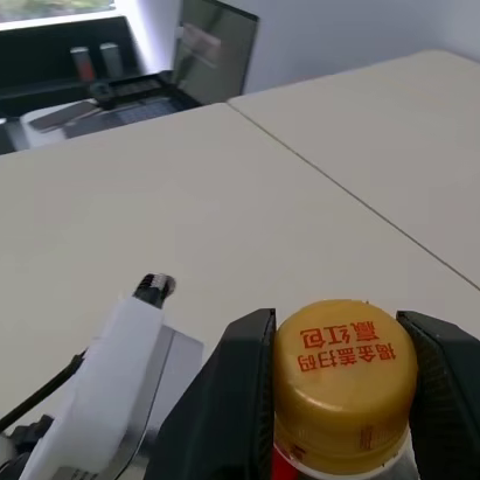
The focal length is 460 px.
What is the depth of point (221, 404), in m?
0.065
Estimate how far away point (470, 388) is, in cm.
6.8
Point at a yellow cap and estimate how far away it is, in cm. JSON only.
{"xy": [346, 362], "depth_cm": 8.1}
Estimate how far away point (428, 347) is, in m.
0.080
